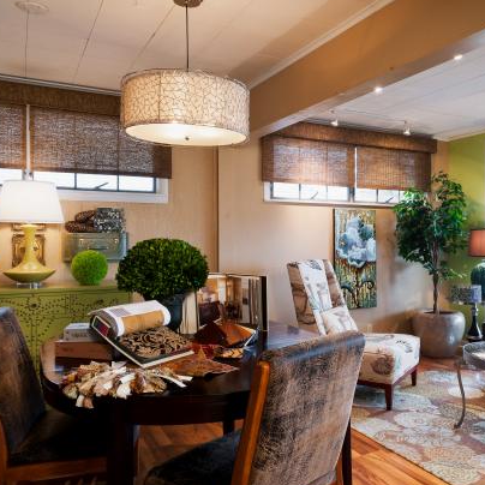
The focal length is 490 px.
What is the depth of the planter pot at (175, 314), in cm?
196.6
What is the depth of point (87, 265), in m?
3.35
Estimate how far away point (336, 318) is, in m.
3.97
